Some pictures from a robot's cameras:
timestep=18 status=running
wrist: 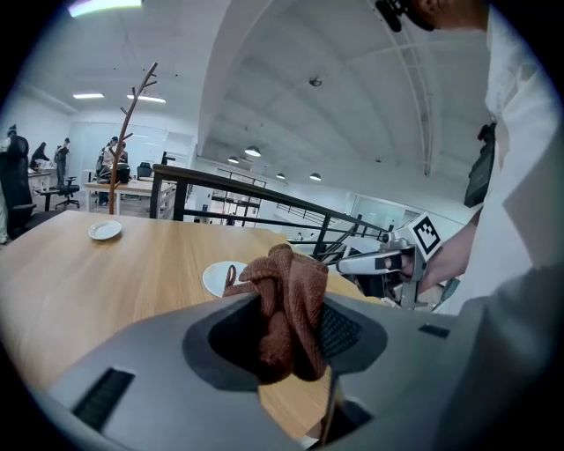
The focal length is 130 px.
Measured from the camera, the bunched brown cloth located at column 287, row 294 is 3.9 in away.
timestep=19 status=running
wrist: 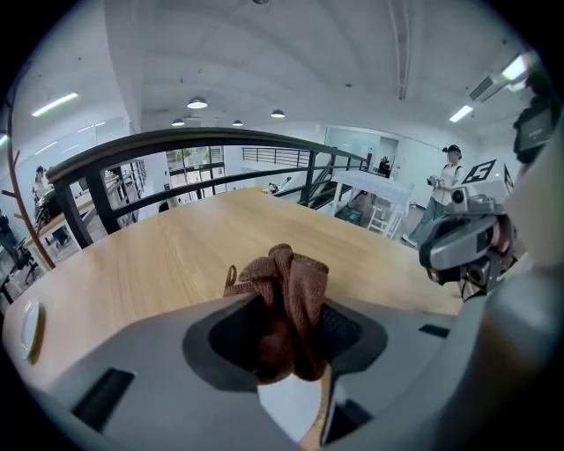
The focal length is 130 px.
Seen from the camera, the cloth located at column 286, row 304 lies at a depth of 3.5 in.
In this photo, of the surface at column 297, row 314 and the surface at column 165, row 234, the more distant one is the surface at column 165, row 234.
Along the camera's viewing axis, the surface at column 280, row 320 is 3.4 in out.
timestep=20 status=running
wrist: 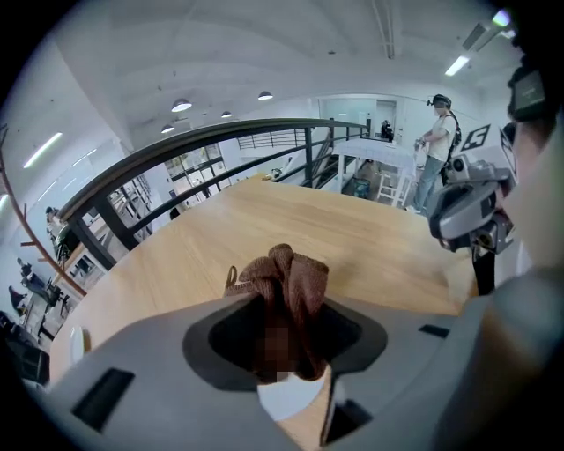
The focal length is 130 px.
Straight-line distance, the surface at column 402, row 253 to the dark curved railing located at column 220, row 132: 27.1 in.
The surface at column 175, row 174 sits 177.8 in from the camera.
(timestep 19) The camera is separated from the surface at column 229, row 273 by 7.5 in.
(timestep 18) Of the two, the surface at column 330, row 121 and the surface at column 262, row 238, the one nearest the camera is the surface at column 262, row 238.
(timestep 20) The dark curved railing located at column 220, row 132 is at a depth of 17.7 in.
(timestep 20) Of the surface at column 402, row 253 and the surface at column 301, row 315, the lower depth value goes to the surface at column 301, row 315.
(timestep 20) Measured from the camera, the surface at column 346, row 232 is 10.0 in away.
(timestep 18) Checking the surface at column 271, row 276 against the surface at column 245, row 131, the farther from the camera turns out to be the surface at column 245, row 131.
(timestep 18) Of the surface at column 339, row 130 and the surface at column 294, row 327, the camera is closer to the surface at column 294, row 327.
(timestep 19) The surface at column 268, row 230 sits 11.9 in from the camera.
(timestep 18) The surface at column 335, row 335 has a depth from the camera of 2.9 in.
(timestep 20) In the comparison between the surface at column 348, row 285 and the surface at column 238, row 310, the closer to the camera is the surface at column 238, row 310.
